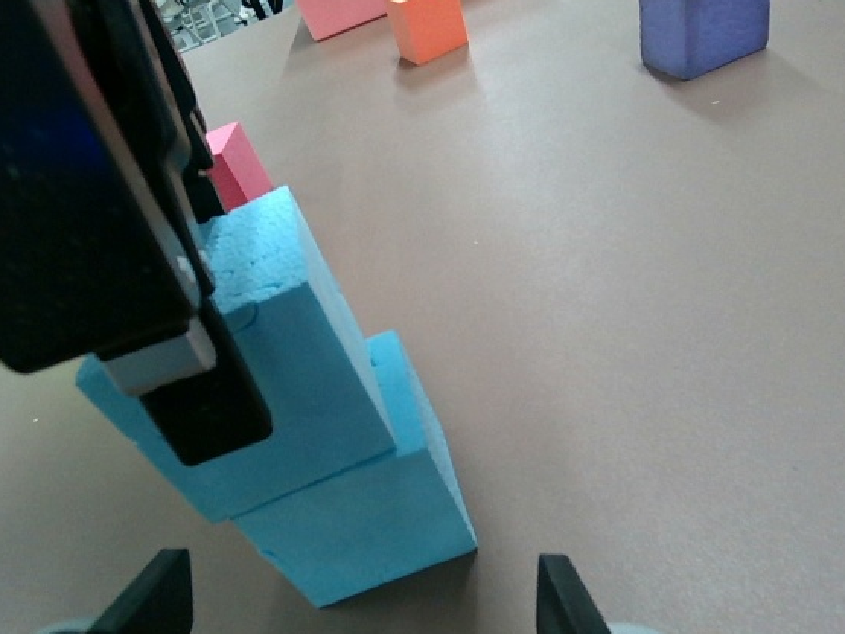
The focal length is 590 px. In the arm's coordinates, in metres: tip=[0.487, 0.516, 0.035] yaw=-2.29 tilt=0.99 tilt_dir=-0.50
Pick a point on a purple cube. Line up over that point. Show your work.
Purple cube: pixel (701, 28)
Going straight down, the gripper lands at: (369, 566)
Offset right in the image ≈ 0.211 m
Offset up in the image ≈ 0.330 m
Image right, in the arm's axes = (cos(yaw), sin(yaw)) = (cos(-2.29), sin(-2.29)) = (-0.659, -0.752)
Image up, in the arm's axes = (-sin(yaw), cos(yaw)) = (0.752, -0.659)
Move = offset right · image right + offset up · image up = 0.211 · (-0.659, -0.752) + 0.330 · (0.752, -0.659) = (0.109, -0.376) m
New position = tip + move = (0.487, 0.516) + (0.109, -0.376) = (0.596, 0.140) m
Distance to move = √(0.109² + (-0.376)²) = 0.391 m
Lined up before moving (within 0.02 m)? 0.391 ≥ 0.02, so no
